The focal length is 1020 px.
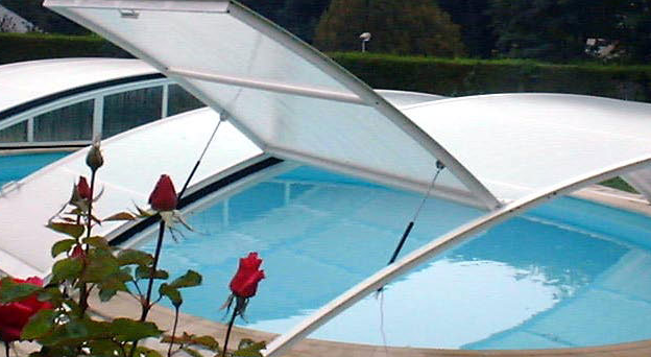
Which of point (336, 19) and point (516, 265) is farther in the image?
point (336, 19)

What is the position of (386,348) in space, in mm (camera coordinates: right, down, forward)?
(365, 1015, 6106)

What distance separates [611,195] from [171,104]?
6.49 meters

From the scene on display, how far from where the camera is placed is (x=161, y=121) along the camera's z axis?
29.8 ft

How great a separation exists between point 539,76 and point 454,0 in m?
13.2

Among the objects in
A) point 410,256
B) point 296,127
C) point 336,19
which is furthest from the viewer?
point 336,19

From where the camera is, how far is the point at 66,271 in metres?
1.86

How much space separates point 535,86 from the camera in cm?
1786

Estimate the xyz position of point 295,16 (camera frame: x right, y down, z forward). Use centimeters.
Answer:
(-95, -521, 3295)

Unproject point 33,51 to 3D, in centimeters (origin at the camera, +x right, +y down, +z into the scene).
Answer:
(-530, -230, 1866)

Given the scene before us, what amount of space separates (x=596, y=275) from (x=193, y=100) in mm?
7455

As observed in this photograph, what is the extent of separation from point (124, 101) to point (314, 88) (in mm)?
8777

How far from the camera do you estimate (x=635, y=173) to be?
436 inches

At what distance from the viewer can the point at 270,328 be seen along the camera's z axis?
791 cm

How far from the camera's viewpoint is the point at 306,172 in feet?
47.5

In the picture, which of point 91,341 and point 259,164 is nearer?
point 91,341

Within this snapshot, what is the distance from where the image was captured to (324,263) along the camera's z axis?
984cm

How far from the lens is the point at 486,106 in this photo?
8925 millimetres

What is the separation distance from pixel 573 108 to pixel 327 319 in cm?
455

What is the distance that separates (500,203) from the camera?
583cm

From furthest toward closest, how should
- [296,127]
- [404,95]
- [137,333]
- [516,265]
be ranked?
[404,95] → [516,265] → [296,127] → [137,333]

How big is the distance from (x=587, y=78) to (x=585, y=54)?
10.4 metres

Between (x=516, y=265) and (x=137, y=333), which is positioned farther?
(x=516, y=265)
